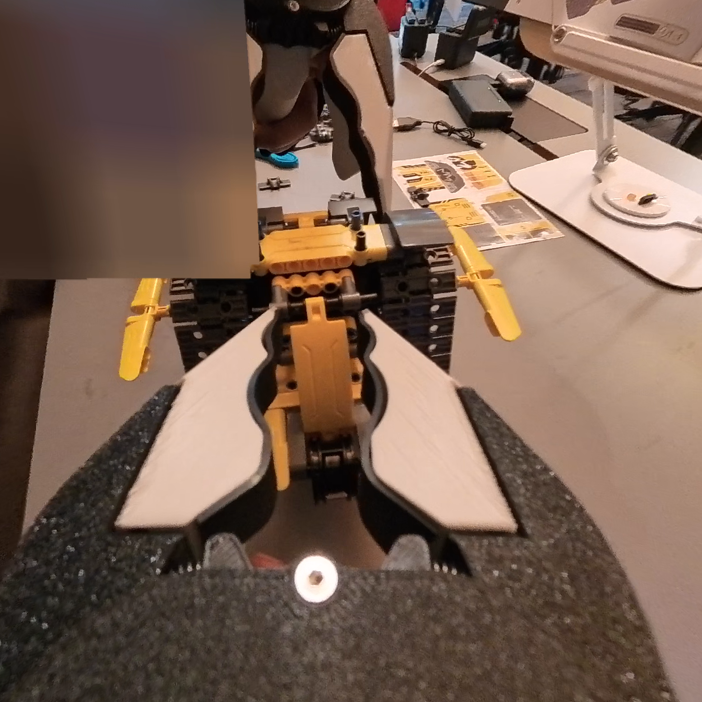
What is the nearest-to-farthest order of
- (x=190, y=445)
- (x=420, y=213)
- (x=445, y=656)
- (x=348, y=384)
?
(x=445, y=656)
(x=190, y=445)
(x=348, y=384)
(x=420, y=213)

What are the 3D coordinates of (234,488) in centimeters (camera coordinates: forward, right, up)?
(6.7, -2.2, -2.6)

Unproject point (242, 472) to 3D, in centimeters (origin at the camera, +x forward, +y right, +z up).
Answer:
(7.0, -2.2, -2.4)

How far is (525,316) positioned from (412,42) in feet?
2.252

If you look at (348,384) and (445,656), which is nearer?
(445,656)

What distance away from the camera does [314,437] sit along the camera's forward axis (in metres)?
0.164

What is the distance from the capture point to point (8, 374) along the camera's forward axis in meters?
0.239

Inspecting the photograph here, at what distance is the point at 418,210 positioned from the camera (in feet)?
0.604

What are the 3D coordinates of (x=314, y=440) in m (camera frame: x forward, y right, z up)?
(0.164, -0.018, -0.041)

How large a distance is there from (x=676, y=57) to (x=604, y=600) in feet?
1.262

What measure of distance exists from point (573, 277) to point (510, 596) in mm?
359

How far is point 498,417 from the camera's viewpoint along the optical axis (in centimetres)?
8.8

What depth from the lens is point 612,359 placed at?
0.295 metres

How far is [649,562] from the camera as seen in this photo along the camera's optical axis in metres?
0.211

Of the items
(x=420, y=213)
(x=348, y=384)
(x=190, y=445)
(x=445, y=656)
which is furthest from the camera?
(x=420, y=213)

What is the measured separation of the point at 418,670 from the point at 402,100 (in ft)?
2.340

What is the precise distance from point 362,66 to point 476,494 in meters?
0.218

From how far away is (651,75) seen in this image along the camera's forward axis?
28.8 cm

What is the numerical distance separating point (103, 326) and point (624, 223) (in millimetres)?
512

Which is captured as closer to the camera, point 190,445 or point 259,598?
point 259,598

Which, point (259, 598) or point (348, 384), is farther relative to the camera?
point (348, 384)

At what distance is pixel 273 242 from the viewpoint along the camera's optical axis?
17.0cm

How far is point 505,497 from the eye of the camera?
7.0 centimetres
